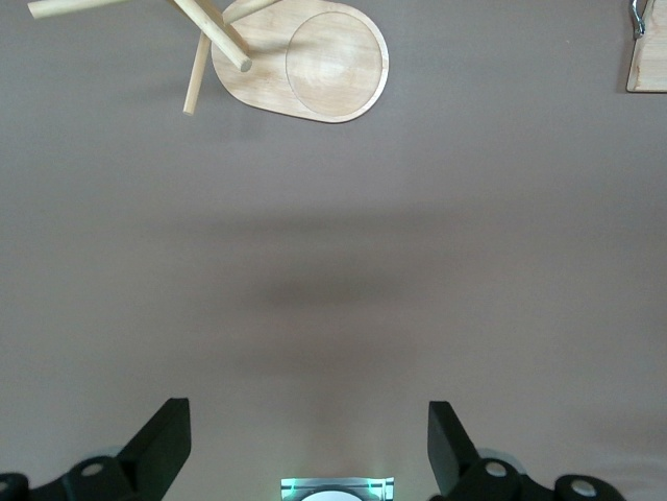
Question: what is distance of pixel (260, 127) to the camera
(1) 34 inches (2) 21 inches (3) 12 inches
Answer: 2

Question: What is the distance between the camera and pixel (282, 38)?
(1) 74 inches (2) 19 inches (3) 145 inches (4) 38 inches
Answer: 2

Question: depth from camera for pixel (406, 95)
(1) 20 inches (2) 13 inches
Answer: 1

